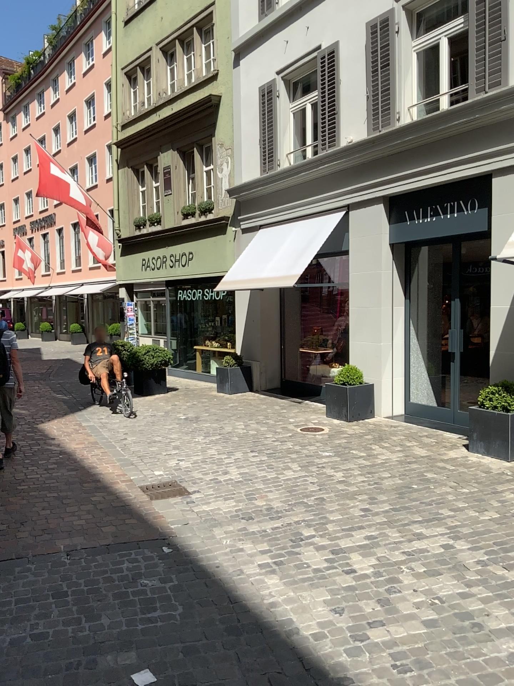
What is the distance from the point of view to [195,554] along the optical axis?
12.5 ft

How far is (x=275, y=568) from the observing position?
3.59 meters

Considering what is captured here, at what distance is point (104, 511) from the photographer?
462 centimetres

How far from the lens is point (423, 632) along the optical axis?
2.91m

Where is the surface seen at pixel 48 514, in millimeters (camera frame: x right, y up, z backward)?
(-1683, -1390, -4578)

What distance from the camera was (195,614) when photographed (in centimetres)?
307

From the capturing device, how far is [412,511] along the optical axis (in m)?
4.47

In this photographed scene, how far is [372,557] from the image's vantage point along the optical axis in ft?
12.2

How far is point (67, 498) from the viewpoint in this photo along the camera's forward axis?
495 centimetres

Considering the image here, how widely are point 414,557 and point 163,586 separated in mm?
1620

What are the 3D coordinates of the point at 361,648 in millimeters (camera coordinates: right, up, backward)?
(505, -1502, -2791)

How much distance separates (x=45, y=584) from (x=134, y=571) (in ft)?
1.70

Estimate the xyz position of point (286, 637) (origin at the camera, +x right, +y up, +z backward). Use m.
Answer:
(0.14, -1.49, -2.88)

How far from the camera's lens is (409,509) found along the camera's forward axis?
451 cm
